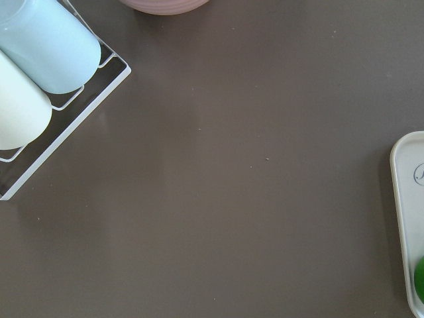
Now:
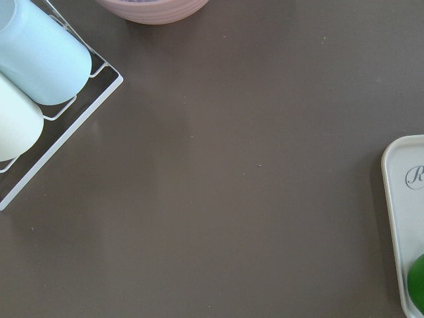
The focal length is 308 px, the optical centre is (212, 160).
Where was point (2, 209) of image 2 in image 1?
[8, 199]
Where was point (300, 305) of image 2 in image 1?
[305, 299]
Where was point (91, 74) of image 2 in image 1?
[100, 64]
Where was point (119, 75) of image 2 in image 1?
[127, 66]
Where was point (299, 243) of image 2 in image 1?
[305, 237]
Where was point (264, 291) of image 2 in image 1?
[270, 285]
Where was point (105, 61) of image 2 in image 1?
[113, 52]
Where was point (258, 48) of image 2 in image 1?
[268, 41]
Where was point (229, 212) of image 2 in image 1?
[236, 205]
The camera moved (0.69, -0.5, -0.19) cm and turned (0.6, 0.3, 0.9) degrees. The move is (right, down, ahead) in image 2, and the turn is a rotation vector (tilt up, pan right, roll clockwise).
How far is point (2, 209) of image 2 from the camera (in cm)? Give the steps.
Same point in image 1: (8, 199)
Lens distortion: small
Without the rotation = (8, 199) rotated by (-0.6, -0.3, -0.9) degrees = (6, 206)
Parallax in x = 6 − 2 = 4 px, too small to triangulate
Depth ≈ 38.0 cm
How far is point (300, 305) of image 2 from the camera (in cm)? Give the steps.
Same point in image 1: (305, 299)
Lens distortion: small
Without the rotation = (305, 299) rotated by (-0.6, -0.3, -0.9) degrees = (306, 301)
Parallax in x = 306 − 300 = 6 px, too small to triangulate
Depth ≈ 35.2 cm
